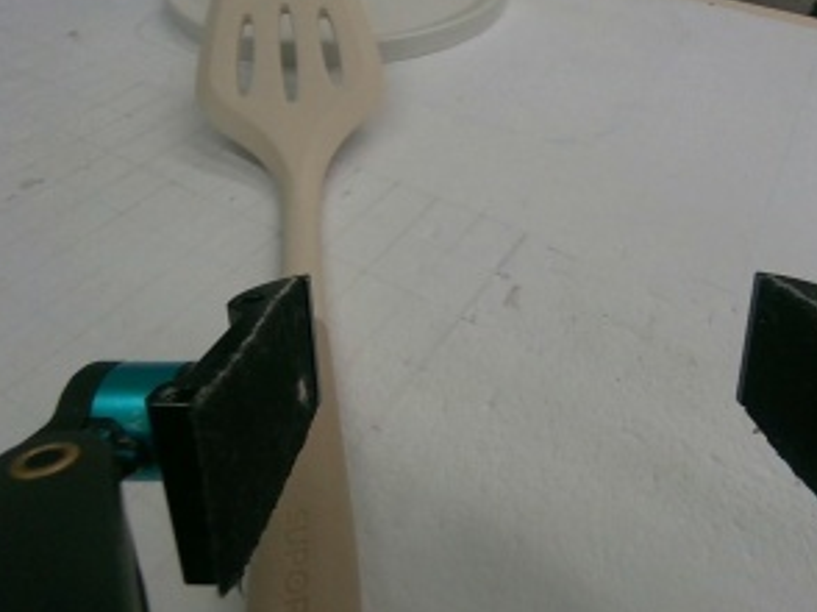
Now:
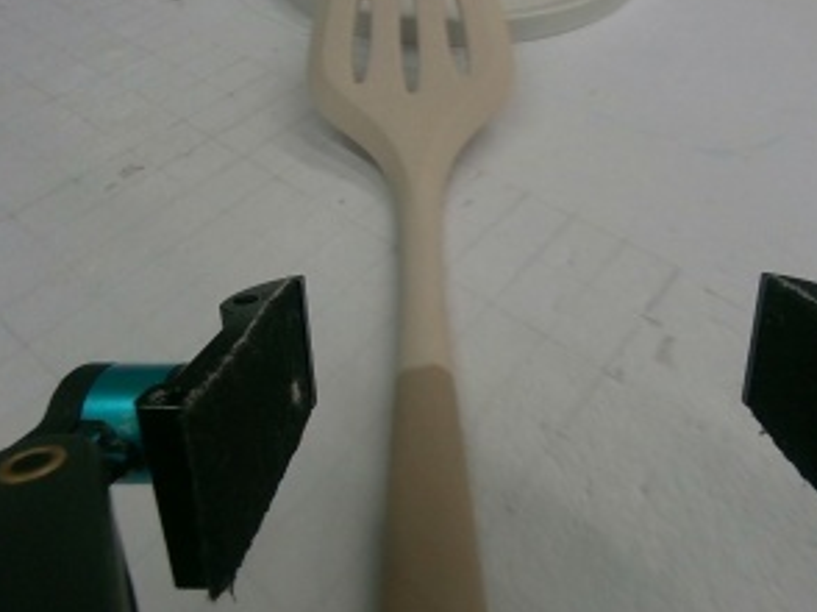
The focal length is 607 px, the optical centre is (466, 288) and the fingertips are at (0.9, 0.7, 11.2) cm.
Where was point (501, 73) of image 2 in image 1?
[372, 83]
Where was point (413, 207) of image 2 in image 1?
[296, 198]
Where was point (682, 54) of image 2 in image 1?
[537, 65]
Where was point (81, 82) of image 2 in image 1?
out of view
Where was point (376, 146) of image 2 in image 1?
[261, 149]
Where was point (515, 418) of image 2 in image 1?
[383, 358]
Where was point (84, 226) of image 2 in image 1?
out of view
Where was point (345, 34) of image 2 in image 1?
[230, 54]
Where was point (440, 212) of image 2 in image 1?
[320, 202]
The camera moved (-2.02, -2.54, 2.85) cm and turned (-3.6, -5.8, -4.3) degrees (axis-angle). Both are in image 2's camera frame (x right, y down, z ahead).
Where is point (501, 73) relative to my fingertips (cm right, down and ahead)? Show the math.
Match in image 1: (372, 83)
Lens distortion: small
Corrected for the turn = (372, 83) rotated by (3.6, 5.8, 4.3) degrees = (450, 37)
Disparity in x = 450 - 501 = -51 px
Pixels from centre = 450 - 466 = -16 px
Depth = (focal length × move right - pixels from centre × move ahead) / disparity = (607 × (-2.02) - (-16) × 2.85) / (-51) = (-1226.14 - (-45.6)) / (-51) = -1180.54 / (-51) = 23.1 cm
Right of the camera = (x - centre x) × depth / focal length = (501 - 466) × 23.1 / 607 = 1.3 cm
Down from the camera = (y - centre y) × depth / focal length = (73 - 288) × 23.1 / 607 = -8.2 cm
From the fingertips = (right, down, depth) - fingertips = (1.3, -8.2, 23.1) - (0.9, 0.7, 11.2) = (0.4, -8.9, 11.9) cm
Is that point where the fingertips would close? no
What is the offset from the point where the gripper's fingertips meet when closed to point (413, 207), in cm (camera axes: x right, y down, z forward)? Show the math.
Match in image 1: (296, 198)
Lens distortion: small
Corrected for the turn = (296, 198) rotated by (3.6, 5.8, 4.3) degrees = (368, 151)
Disparity in y = 151 - 207 = -56 px
Pixels from centre = 151 - 288 = -137 px
Depth = (focal length × move down - pixels from centre × move ahead) / disparity = (607 × (-2.54) - (-137) × 2.85) / (-56) = (-1541.78 - (-390.45)) / (-56) = -1151.33 / (-56) = 20.6 cm
Right of the camera = (x - centre x) × depth / focal length = (413 - 466) × 20.6 / 607 = -1.8 cm
Down from the camera = (y - centre y) × depth / focal length = (207 - 288) × 20.6 / 607 = -2.7 cm
From the fingertips = (right, down, depth) - fingertips = (-1.8, -2.7, 20.6) - (0.9, 0.7, 11.2) = (-2.7, -3.4, 9.4) cm
Is that point where the fingertips would close? no
